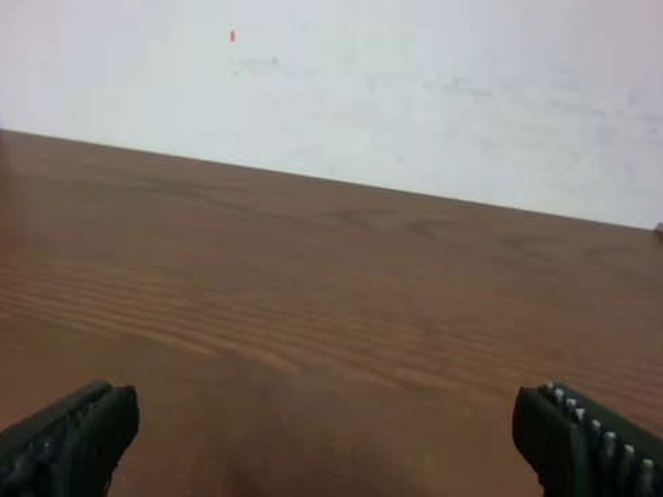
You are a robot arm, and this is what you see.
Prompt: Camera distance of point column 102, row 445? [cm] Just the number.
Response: 9.2

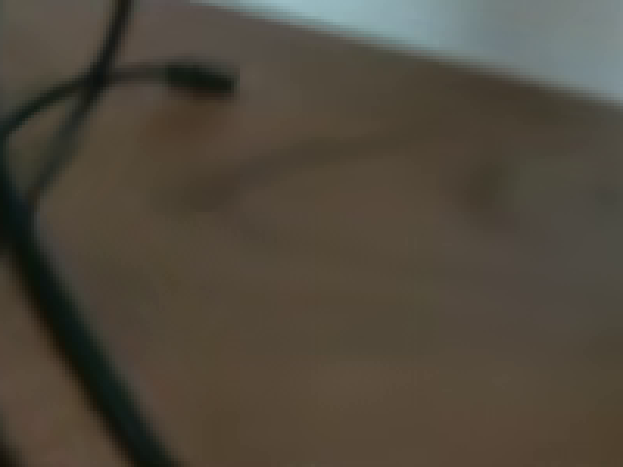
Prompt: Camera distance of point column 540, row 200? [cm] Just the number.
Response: 46.6

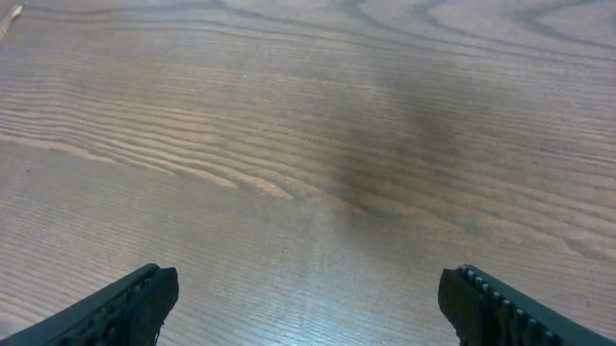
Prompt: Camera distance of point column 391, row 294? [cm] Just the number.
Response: 26.9

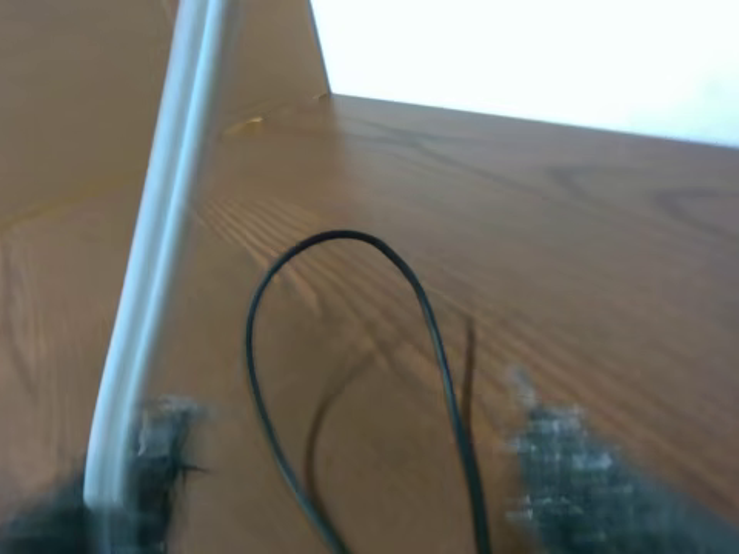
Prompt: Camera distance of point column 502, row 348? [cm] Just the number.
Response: 28.1

